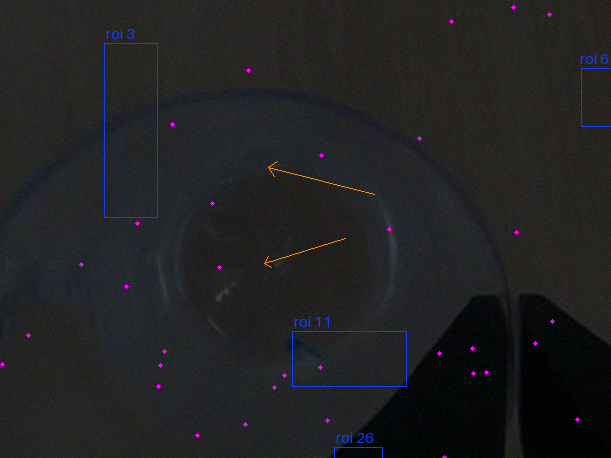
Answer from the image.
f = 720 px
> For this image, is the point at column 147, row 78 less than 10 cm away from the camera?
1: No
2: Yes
1: No
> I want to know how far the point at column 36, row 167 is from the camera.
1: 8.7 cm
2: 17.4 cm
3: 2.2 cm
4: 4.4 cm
2: 17.4 cm
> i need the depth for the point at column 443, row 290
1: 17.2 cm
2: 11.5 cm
1: 17.2 cm
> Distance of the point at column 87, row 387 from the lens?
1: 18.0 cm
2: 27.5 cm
1: 18.0 cm
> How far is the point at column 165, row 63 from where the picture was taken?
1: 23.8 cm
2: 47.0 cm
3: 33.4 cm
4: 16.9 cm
4: 16.9 cm
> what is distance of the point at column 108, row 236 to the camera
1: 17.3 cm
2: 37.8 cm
1: 17.3 cm
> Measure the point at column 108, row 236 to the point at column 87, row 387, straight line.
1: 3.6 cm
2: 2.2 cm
1: 3.6 cm
